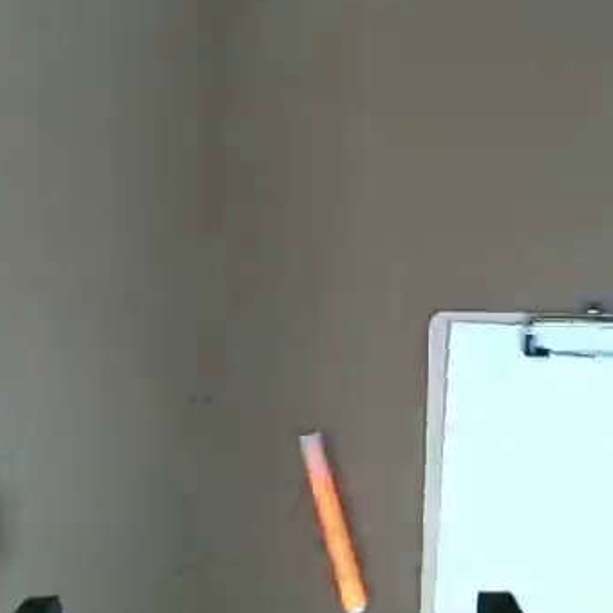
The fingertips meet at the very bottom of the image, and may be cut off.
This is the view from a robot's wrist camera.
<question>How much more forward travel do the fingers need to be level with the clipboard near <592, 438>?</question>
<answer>about 12.6 inches</answer>
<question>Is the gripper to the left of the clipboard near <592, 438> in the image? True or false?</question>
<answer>true</answer>
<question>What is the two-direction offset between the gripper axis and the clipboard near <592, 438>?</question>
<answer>right by 7.8 inches and down by 1.7 inches</answer>
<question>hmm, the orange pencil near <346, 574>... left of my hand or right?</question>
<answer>right</answer>
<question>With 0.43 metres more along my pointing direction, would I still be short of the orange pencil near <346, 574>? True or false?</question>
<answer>false</answer>
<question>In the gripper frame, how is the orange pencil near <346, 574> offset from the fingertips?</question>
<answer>right by 1.2 inches, down by 5.6 inches and forward by 12.8 inches</answer>
